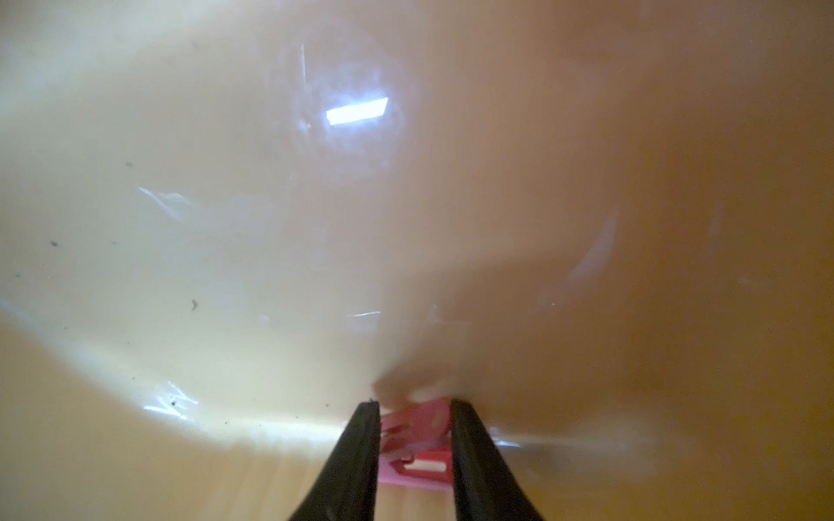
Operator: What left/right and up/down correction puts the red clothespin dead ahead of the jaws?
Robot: right 0.0 cm, down 1.0 cm
